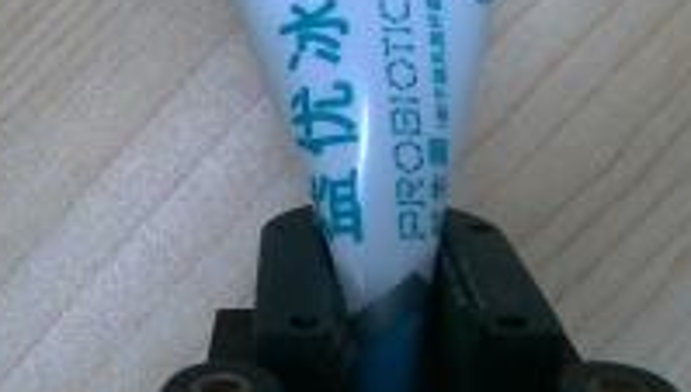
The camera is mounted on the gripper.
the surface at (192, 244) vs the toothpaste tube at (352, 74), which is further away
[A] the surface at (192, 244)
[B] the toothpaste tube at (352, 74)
A

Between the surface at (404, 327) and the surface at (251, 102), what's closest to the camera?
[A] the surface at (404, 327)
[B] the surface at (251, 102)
A

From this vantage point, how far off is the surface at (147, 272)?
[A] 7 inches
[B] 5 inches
B

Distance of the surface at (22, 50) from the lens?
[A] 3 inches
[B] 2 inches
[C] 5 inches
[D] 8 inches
C

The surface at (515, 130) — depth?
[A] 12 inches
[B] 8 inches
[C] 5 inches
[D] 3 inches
C

